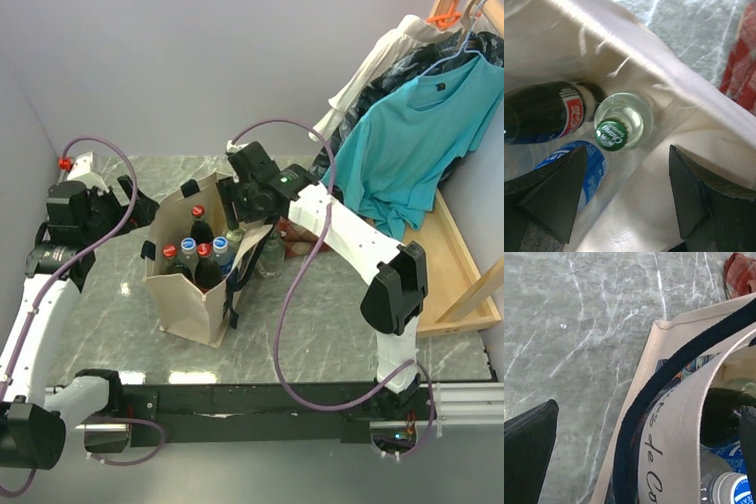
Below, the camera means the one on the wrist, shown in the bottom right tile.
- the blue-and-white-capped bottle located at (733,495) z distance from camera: 0.214 m.
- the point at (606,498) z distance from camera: 0.366 m.
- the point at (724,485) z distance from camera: 0.221 m.
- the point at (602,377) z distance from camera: 0.417 m.
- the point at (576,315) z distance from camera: 0.420 m.
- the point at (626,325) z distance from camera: 0.444 m.
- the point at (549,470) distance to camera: 0.373 m.
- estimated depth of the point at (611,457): 0.396 m.
